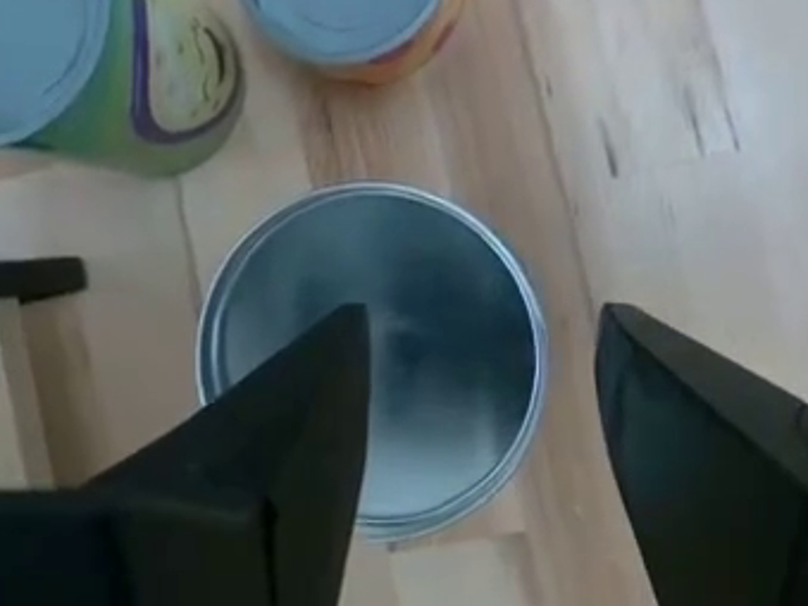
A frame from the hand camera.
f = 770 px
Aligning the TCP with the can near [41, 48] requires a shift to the left.
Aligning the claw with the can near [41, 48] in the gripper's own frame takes 10.1 centimeters left and 2.6 centimeters up.
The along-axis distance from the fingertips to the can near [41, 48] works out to 9.1 centimeters.
